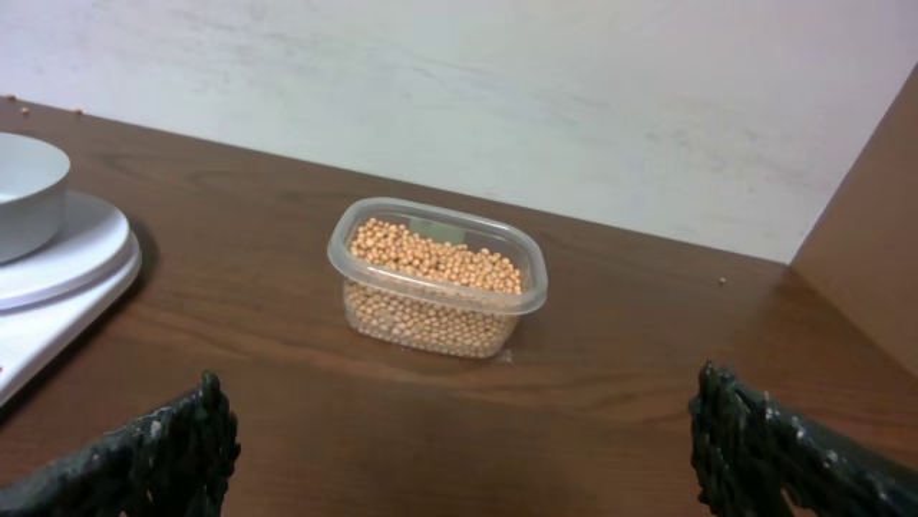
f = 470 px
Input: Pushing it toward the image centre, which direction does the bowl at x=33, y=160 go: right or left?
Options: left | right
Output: right
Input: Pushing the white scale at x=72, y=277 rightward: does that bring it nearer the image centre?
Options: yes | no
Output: yes
